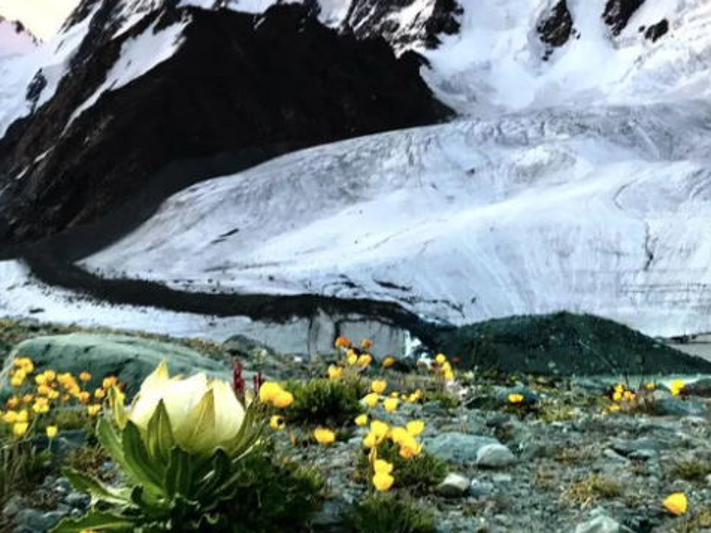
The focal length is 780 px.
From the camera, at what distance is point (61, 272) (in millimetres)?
31908

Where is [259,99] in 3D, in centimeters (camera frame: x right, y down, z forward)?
(-641, -1112, 5210)

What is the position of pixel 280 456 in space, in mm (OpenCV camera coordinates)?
(-394, 991, 4023)

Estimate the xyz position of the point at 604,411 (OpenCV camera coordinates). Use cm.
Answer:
(198, 115, 610)

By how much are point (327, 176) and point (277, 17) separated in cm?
2532

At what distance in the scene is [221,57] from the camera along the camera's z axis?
5311 centimetres

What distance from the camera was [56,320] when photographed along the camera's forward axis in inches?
865

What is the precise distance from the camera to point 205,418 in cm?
261

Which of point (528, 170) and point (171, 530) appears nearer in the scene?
point (171, 530)

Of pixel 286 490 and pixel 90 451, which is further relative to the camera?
pixel 90 451

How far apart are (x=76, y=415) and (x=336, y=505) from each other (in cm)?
226

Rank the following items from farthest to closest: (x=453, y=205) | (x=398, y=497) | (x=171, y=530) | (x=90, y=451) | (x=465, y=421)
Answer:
(x=453, y=205)
(x=465, y=421)
(x=90, y=451)
(x=398, y=497)
(x=171, y=530)

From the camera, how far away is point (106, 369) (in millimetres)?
6008

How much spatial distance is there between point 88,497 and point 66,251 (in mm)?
36319

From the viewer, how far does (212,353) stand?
422 inches

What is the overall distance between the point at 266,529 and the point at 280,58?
182ft

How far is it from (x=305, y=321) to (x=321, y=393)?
1509 cm

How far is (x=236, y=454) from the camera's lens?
108 inches

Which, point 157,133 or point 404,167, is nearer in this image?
point 404,167

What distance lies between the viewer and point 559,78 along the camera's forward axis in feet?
195

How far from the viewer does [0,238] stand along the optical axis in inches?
1902

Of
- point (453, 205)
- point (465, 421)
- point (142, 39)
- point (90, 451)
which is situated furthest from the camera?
point (142, 39)

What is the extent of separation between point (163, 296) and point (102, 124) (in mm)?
31649
